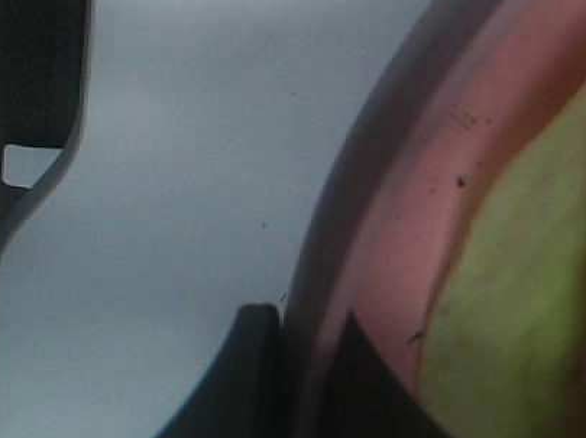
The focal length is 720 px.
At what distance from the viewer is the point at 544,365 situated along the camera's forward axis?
0.423ft

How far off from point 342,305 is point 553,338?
52 millimetres

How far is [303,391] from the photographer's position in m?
0.10

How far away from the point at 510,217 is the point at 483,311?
1.7 cm

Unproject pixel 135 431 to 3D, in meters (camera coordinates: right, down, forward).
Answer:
(-0.065, 0.088, 0.308)

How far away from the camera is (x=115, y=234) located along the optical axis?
26.4 centimetres

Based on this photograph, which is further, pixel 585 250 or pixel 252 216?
pixel 252 216

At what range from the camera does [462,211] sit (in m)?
0.12

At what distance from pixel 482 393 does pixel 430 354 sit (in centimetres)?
1.2

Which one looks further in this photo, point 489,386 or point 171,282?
point 171,282

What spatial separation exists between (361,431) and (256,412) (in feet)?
0.04

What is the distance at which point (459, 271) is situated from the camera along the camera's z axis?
0.12 meters

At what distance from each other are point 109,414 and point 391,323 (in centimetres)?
20.9

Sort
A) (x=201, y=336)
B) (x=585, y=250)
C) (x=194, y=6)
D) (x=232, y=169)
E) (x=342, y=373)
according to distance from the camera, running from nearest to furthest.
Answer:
(x=342, y=373), (x=585, y=250), (x=194, y=6), (x=232, y=169), (x=201, y=336)

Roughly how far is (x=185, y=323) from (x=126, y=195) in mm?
62

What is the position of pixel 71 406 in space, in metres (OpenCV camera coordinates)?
(-0.087, 0.074, 0.293)

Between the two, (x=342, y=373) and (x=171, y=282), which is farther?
(x=171, y=282)

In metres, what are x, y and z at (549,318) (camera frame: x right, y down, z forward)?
(0.044, 0.017, 0.126)

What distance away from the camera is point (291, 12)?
244mm

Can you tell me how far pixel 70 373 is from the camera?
0.28 meters

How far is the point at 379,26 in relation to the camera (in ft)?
0.84

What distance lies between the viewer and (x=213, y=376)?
0.09 m

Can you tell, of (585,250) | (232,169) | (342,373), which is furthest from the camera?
(232,169)
